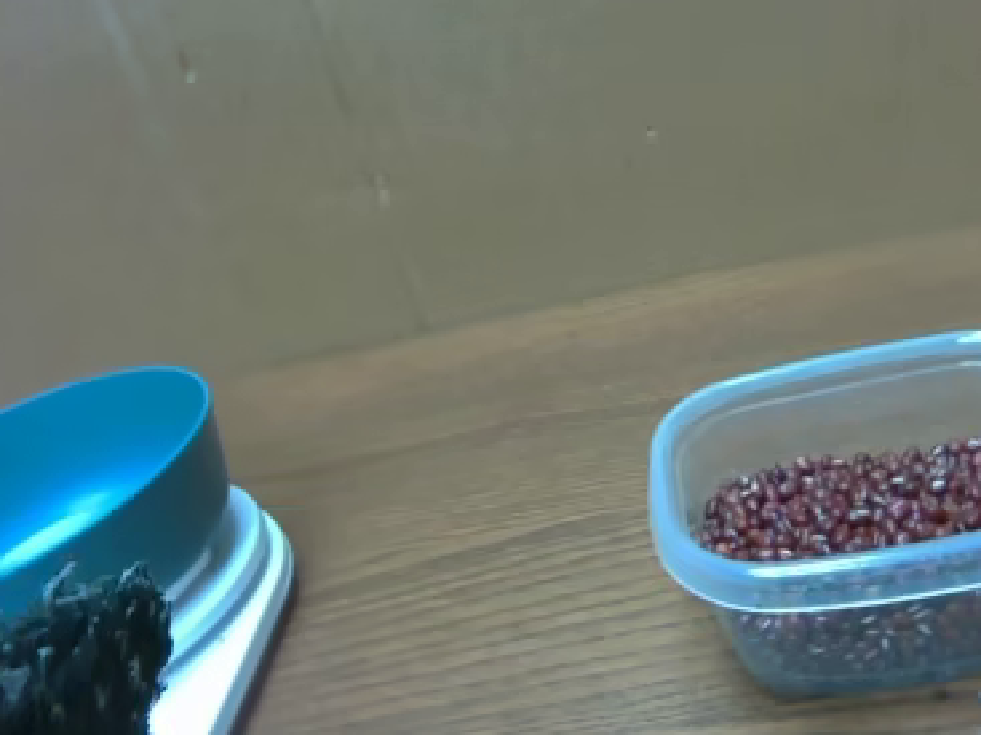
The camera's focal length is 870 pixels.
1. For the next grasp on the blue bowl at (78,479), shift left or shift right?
Left, judging by the image.
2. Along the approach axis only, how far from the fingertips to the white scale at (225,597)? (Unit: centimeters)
Roughly 20.6 cm ahead of the tips.
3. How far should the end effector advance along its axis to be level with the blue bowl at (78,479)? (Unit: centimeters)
Around 28.1 cm to go.
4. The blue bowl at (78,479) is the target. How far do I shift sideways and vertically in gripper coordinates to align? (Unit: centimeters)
Move 26.0 cm left and 18.8 cm down.
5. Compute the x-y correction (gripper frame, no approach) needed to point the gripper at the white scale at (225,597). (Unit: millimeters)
You'd move 157 mm left and 192 mm down.
